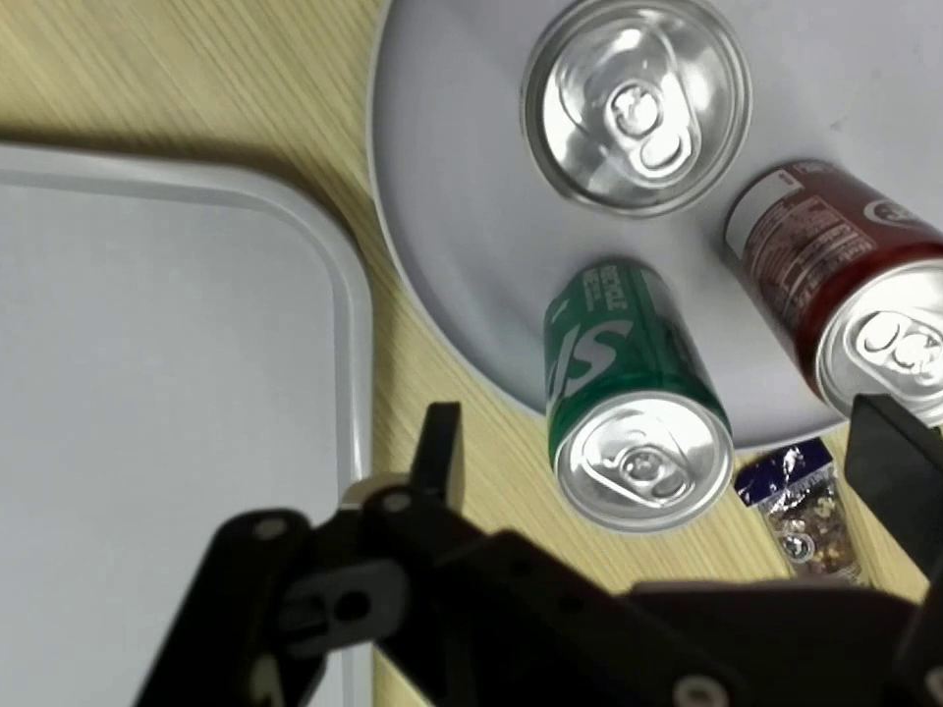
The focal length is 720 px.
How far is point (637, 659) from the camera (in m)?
0.073
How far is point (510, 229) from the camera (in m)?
0.291
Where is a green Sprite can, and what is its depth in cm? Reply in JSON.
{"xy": [635, 413], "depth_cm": 20.7}
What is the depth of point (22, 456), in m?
0.347
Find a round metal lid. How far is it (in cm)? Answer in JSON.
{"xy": [918, 340], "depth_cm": 19.5}
